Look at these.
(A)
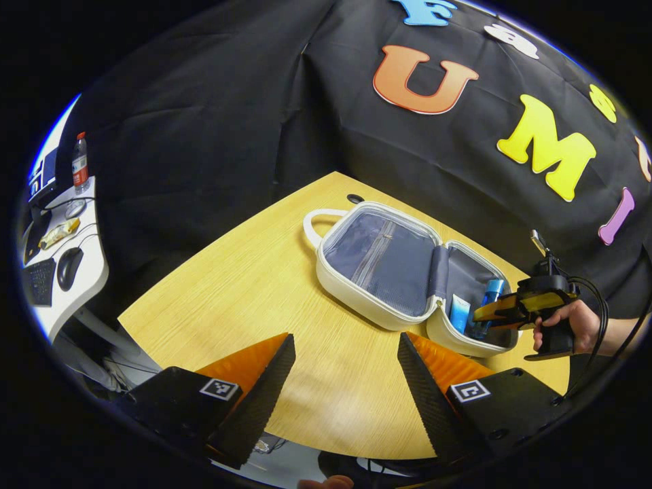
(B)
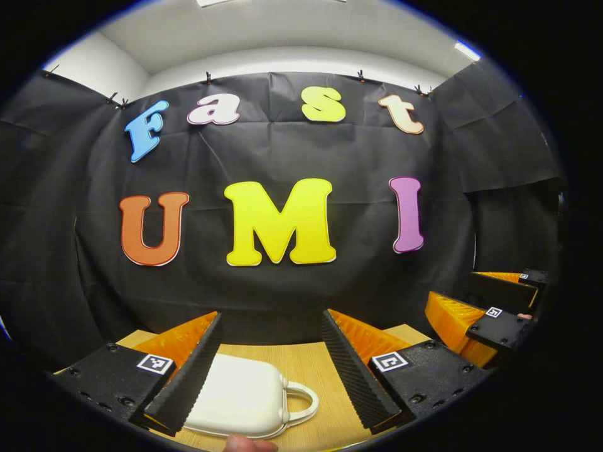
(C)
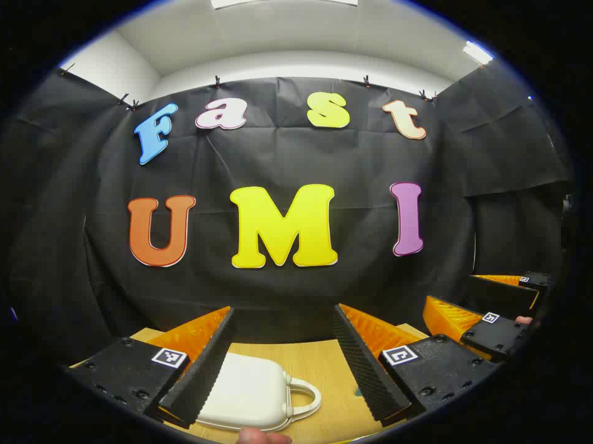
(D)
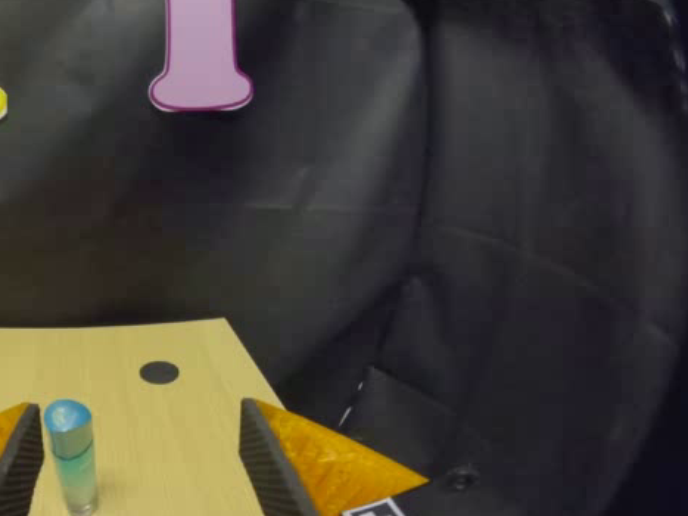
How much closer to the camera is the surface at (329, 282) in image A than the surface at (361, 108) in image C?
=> 41.2 cm
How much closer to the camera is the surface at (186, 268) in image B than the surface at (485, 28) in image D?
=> 25.5 cm
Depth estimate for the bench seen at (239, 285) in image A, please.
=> 29.3 cm
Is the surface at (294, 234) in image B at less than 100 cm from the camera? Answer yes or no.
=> Yes
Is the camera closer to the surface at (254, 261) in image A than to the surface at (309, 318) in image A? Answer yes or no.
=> No
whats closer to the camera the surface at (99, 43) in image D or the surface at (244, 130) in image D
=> The surface at (99, 43) in image D
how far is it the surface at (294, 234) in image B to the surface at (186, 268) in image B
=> 36.4 cm
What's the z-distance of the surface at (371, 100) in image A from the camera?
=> 51.7 cm
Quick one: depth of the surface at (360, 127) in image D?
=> 86.6 cm
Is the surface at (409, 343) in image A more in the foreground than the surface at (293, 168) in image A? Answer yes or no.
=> Yes
